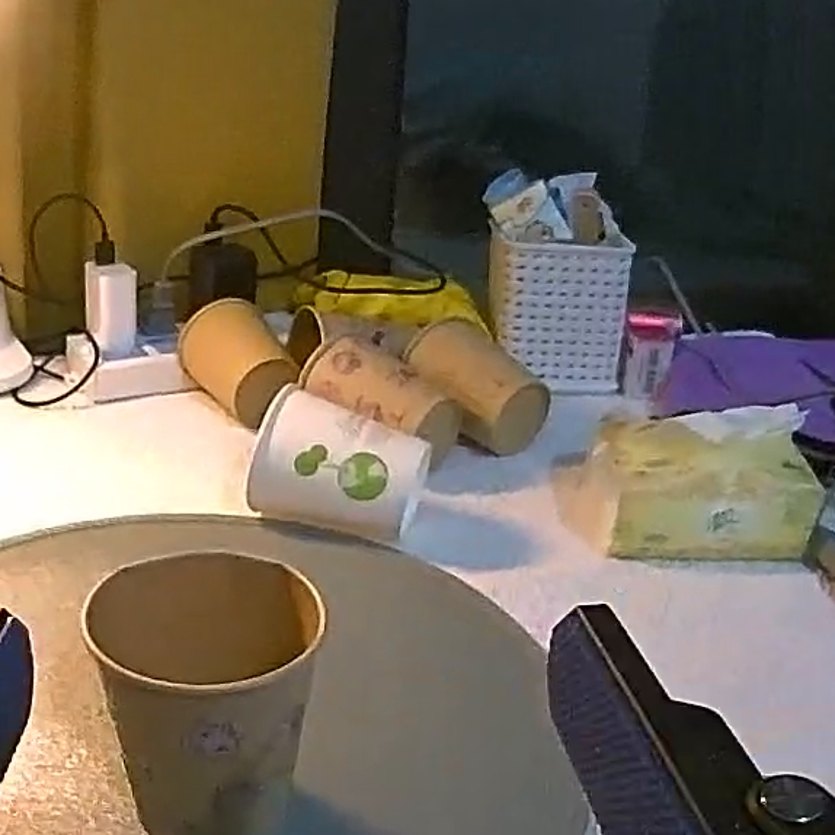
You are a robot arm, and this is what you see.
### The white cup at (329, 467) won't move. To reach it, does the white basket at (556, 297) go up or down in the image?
down

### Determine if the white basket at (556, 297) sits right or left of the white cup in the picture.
right

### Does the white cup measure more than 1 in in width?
yes

